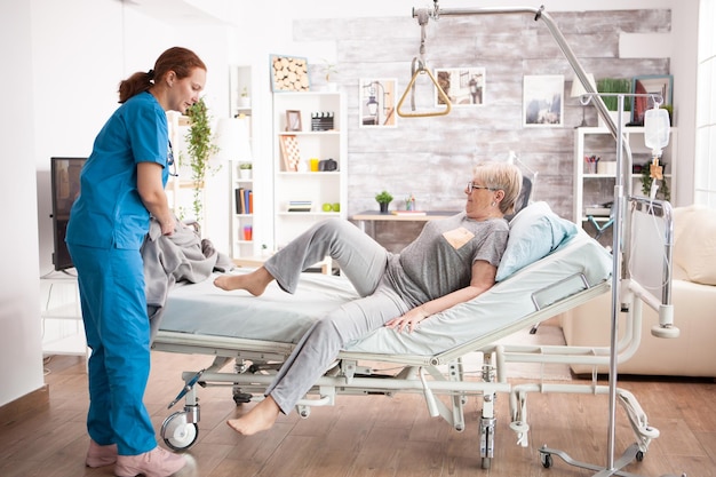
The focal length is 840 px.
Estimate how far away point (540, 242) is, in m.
3.064
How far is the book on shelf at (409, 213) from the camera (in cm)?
676.2
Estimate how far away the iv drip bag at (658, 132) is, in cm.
269.9
